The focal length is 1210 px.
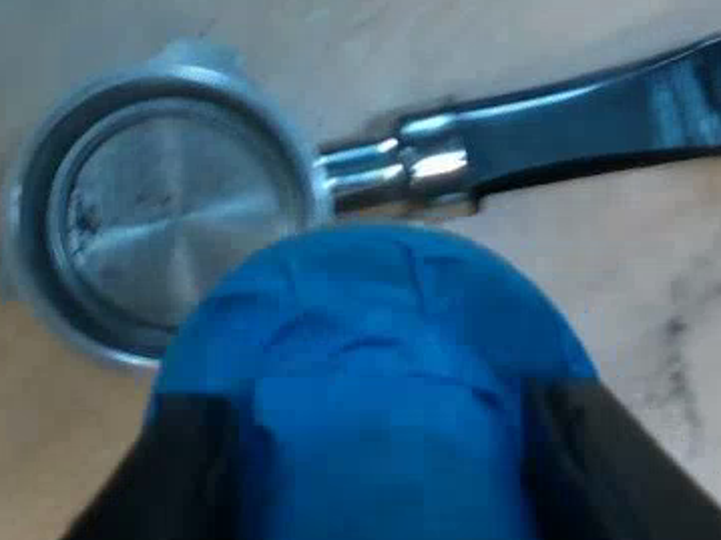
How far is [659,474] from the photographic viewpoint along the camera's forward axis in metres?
0.10

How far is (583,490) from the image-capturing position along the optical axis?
0.314 ft

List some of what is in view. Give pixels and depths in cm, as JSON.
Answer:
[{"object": "metal holder", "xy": [165, 213], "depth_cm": 24.0}, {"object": "blue tamper", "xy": [380, 366], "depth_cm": 11.4}]

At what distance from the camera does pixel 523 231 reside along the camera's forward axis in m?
0.27

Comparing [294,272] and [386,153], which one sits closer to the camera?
[294,272]

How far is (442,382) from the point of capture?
11.3 centimetres

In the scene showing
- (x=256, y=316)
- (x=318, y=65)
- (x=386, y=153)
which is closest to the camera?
(x=256, y=316)

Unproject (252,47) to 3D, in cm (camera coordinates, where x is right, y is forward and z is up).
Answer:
(-2.4, 26.4, 4.9)

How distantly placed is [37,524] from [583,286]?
12.7 cm

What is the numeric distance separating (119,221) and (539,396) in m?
0.14

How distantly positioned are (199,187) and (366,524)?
0.16 metres

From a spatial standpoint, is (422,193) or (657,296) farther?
(657,296)

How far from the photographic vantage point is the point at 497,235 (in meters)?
0.27

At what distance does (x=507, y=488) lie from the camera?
0.10 metres

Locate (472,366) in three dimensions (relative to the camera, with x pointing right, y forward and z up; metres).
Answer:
(0.011, 0.117, -0.009)

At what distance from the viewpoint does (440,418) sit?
106mm

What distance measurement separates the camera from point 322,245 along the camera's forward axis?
0.13 meters
